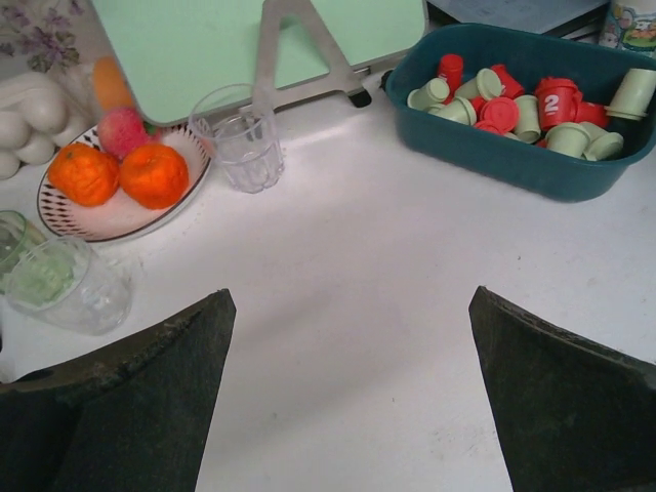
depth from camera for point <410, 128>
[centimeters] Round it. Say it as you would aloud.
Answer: forty-one centimetres
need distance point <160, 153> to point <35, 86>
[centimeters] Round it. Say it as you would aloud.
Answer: twenty centimetres
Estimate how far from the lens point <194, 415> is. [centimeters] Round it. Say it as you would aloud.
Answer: eleven centimetres
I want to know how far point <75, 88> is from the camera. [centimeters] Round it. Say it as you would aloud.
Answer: fifty-two centimetres
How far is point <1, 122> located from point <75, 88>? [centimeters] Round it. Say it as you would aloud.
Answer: nine centimetres
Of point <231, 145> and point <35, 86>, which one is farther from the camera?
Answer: point <35, 86>
